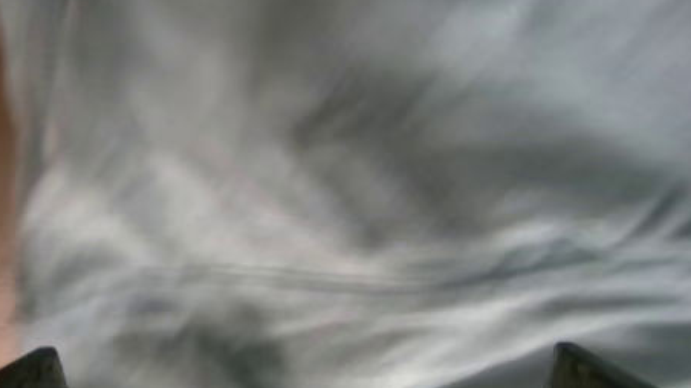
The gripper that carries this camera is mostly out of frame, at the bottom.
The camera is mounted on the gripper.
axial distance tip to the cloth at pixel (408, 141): 0.029 m.
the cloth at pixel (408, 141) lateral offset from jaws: Right: 0.022 m.
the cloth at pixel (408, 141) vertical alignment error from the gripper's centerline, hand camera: Up: 0.036 m.
